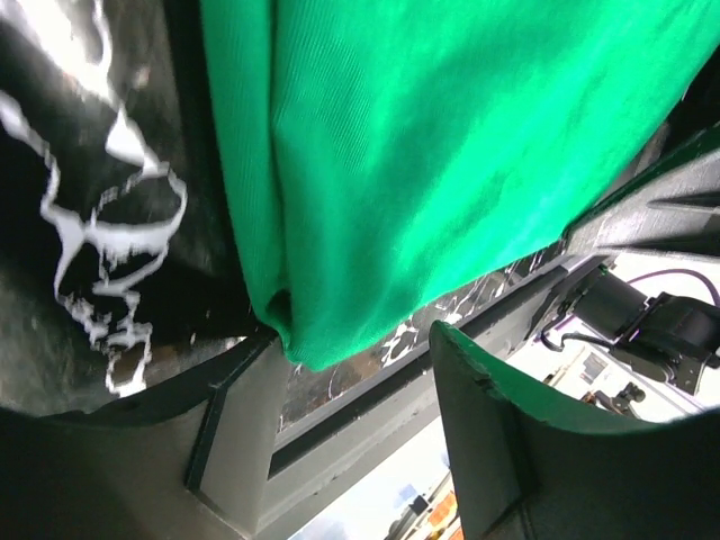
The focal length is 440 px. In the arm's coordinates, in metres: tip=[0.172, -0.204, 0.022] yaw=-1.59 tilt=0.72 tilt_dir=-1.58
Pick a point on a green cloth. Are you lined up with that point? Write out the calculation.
Green cloth: at (411, 145)
Where the gripper would land if lowered vertically: (325, 300)
Offset right in the image ≈ 0.017 m
Offset up in the image ≈ 0.065 m
Image right, in the arm's axes = (cos(yaw), sin(yaw)) = (cos(-1.59), sin(-1.59)) = (-0.019, -1.000)
Image up, in the arm's axes = (-sin(yaw), cos(yaw)) = (1.000, -0.019)
Move = offset right × image right + offset up × image up = 0.017 × (-0.019, -1.000) + 0.065 × (1.000, -0.019) = (0.065, -0.018) m
Target = tip + move = (0.172, -0.204) + (0.065, -0.018) = (0.237, -0.222) m
Distance to move = √(0.065² + (-0.018)²) = 0.067 m
Lined up (within 0.02 m)? 0.067 ≥ 0.02, so no
